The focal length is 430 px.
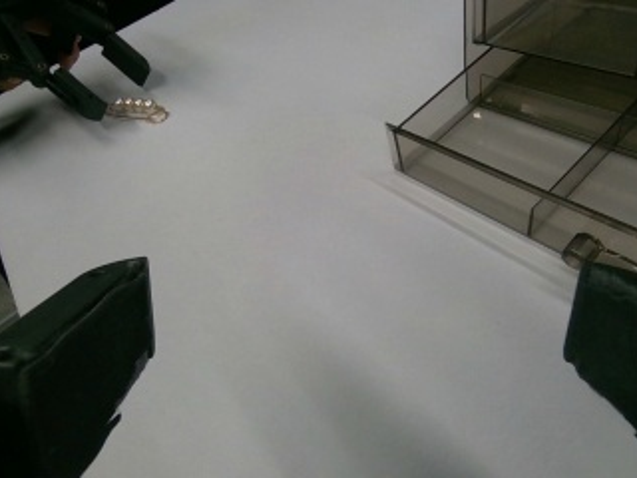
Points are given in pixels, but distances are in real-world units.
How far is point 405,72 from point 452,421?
216 mm

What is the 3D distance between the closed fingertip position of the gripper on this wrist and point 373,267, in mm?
87

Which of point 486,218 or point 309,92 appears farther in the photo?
point 309,92

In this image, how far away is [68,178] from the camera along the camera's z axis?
1.066 feet

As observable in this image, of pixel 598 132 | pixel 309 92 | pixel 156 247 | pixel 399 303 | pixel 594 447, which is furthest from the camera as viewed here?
pixel 309 92

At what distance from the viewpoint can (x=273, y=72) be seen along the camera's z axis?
331 millimetres

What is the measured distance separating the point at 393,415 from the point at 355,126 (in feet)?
0.556

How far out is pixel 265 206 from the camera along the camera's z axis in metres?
0.243

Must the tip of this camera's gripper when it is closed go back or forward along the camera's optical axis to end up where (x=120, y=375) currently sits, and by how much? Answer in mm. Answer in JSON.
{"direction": "back", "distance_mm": 39}

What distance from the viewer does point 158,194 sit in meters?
0.279

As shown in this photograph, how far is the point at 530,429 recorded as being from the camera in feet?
0.463

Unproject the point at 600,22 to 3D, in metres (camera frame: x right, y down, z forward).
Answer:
(0.113, -0.086, 0.173)

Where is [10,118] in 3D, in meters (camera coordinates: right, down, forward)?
(-0.315, -0.123, 0.435)

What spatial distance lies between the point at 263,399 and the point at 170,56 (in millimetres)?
355

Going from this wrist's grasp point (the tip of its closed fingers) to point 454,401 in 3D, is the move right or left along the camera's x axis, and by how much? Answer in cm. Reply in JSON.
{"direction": "right", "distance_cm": 4.1}

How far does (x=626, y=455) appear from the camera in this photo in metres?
0.130

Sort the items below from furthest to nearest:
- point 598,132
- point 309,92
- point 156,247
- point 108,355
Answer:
point 309,92, point 156,247, point 598,132, point 108,355

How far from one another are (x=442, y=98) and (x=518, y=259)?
9.9 cm

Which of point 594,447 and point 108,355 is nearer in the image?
point 108,355

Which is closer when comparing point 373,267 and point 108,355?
point 108,355

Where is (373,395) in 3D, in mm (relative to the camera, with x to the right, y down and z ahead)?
(20, 59, 162)

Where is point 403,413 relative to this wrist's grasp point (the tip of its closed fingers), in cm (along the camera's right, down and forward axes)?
(2.3, 5.6, 4.3)

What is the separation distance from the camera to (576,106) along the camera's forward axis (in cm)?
22.0

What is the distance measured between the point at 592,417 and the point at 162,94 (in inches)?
14.32

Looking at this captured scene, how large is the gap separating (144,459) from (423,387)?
4.50 inches

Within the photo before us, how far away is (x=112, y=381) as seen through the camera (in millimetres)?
71

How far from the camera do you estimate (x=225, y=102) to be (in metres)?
0.325
